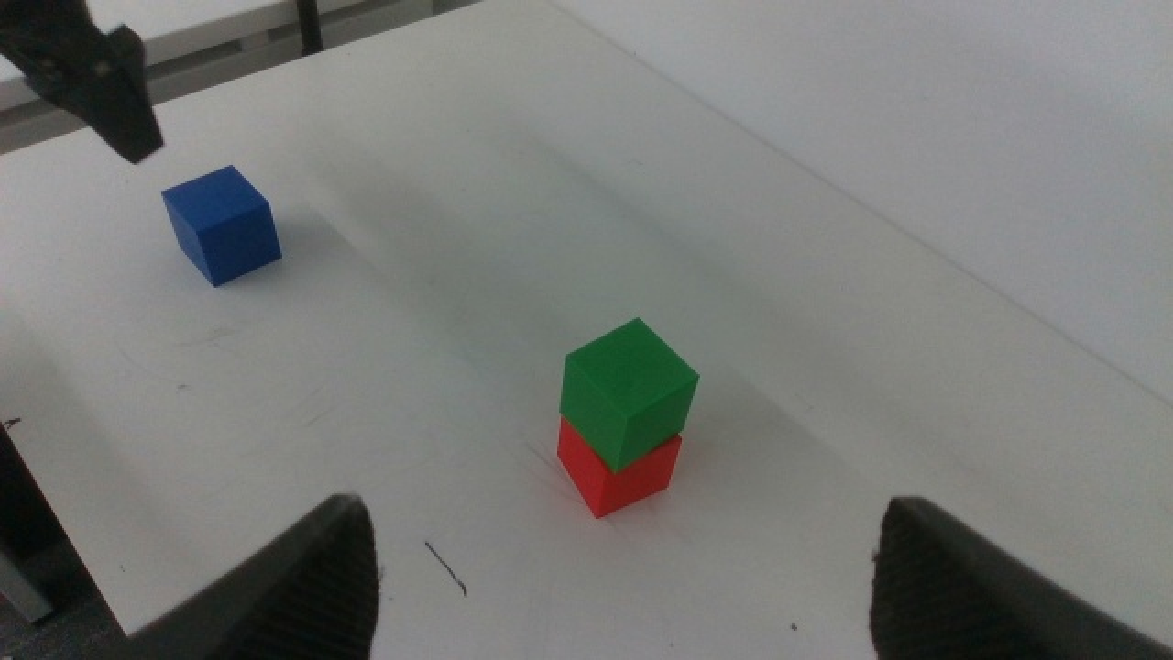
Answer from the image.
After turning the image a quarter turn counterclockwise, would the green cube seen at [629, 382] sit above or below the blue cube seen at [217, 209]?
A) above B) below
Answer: A) above
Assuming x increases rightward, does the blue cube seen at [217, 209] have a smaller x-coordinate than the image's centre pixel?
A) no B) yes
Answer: B) yes
